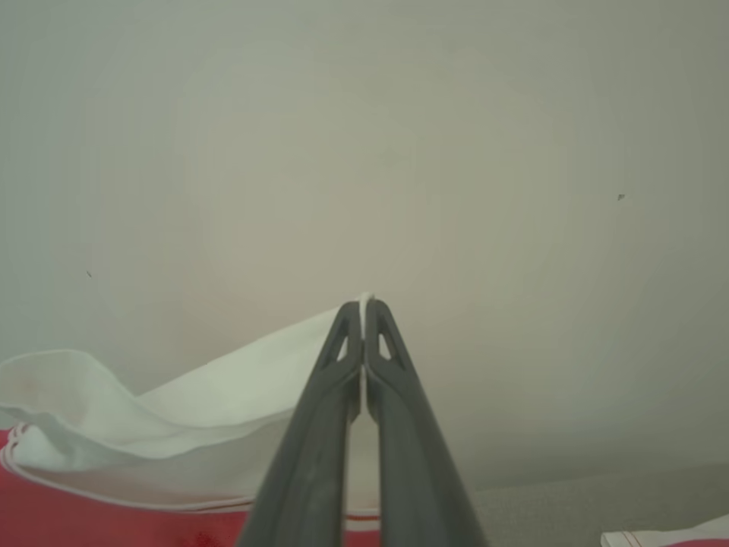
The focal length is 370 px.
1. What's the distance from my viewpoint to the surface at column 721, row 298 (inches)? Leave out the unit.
12.2
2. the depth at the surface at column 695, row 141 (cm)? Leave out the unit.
29.3
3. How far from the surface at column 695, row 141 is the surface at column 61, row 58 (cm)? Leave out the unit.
60.3
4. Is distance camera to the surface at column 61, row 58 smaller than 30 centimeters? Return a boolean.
False
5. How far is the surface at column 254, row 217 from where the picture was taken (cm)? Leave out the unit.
38.9
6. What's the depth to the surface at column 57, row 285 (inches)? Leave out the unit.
18.2
